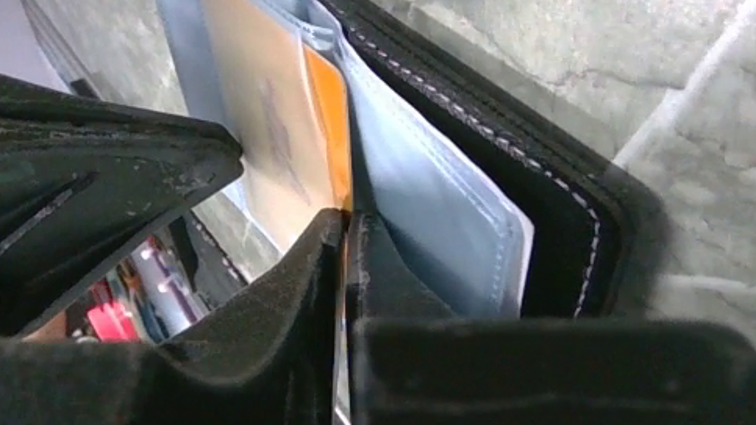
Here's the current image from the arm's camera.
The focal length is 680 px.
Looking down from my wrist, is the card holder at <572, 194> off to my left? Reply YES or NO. NO
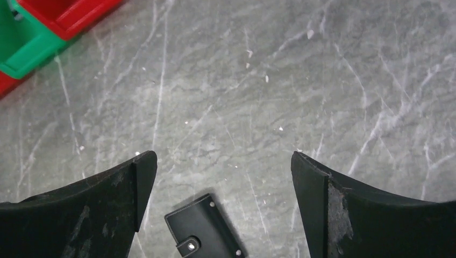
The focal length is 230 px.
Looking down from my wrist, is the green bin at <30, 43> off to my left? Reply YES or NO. YES
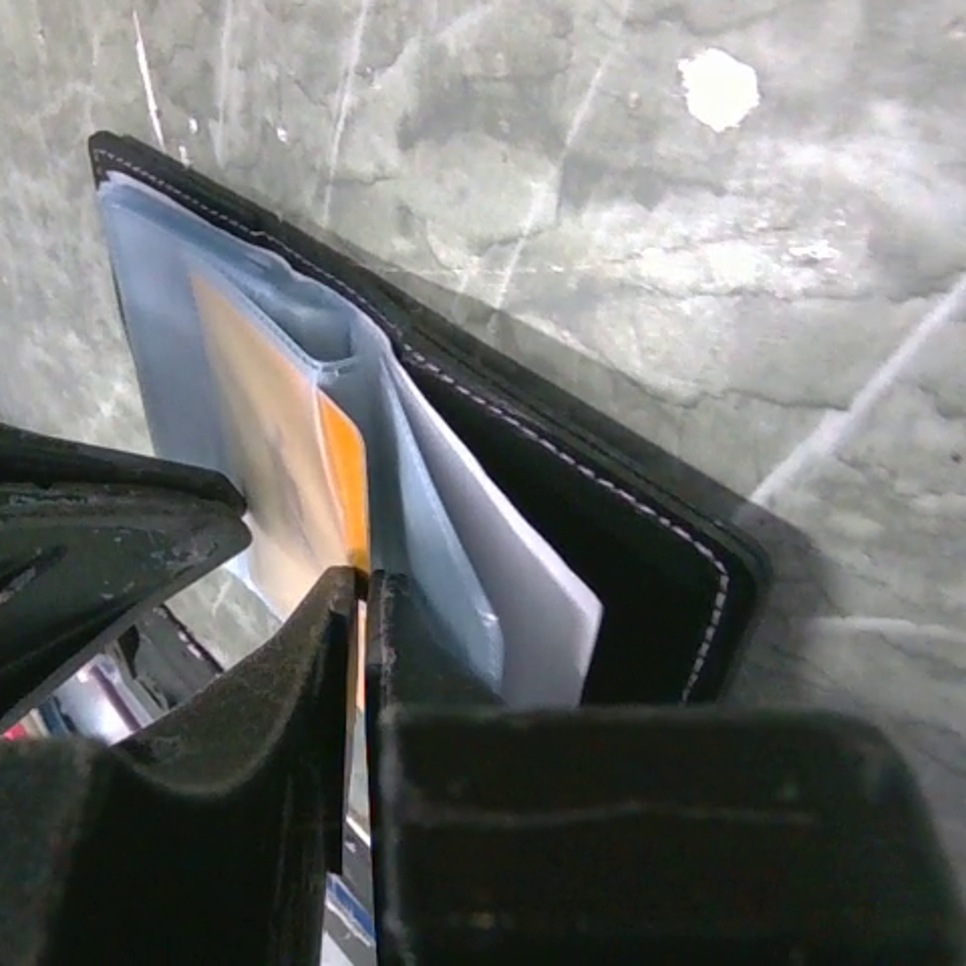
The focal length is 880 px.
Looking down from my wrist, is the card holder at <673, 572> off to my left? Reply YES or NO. NO
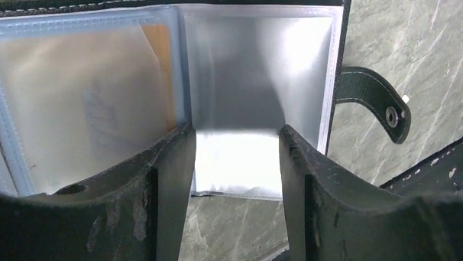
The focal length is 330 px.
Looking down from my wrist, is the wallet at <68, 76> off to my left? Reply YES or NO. YES
